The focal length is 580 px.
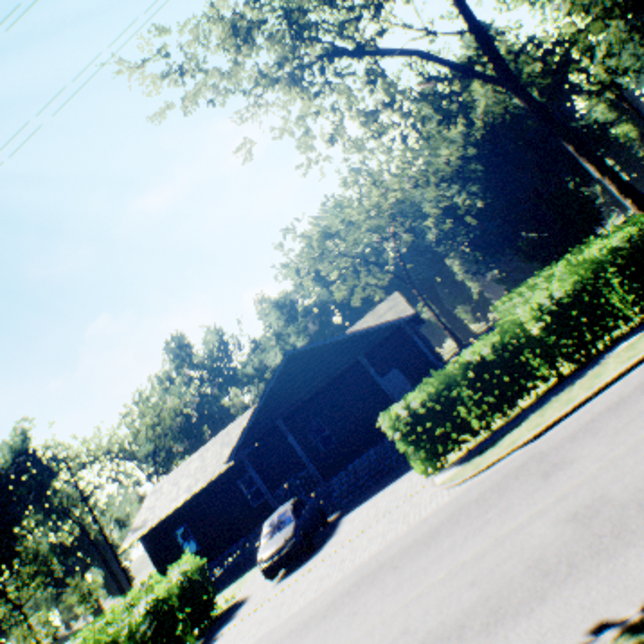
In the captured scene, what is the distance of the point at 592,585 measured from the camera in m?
7.54

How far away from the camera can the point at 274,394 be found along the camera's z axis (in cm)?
2873

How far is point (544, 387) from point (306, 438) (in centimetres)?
1634

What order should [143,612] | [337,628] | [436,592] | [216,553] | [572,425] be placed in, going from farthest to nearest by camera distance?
[216,553]
[143,612]
[572,425]
[337,628]
[436,592]

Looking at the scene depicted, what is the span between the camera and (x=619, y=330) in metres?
19.5

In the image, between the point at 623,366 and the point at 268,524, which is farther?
the point at 268,524

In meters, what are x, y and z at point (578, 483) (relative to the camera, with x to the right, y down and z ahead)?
(3.92, 2.41, 10.55)

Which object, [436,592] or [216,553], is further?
[216,553]

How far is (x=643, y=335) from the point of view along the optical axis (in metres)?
16.2

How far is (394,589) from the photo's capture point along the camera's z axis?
1207cm

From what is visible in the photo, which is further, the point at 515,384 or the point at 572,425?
the point at 515,384

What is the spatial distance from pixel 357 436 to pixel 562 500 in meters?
23.0

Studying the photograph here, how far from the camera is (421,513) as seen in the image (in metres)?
15.8

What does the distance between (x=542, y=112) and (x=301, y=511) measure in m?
17.1

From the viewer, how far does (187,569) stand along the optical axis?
23.8m

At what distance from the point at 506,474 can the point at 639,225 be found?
29.1 feet

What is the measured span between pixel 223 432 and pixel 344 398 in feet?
33.5

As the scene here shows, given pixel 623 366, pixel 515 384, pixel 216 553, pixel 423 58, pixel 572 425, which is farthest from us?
pixel 216 553

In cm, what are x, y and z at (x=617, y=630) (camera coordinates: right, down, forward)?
(256, 268, 628)

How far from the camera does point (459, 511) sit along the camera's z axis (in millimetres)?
13734

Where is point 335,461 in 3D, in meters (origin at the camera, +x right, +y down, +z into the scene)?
(0.37, 7.17, 33.22)

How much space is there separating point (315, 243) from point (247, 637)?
57.7m

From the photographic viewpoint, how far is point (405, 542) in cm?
1451
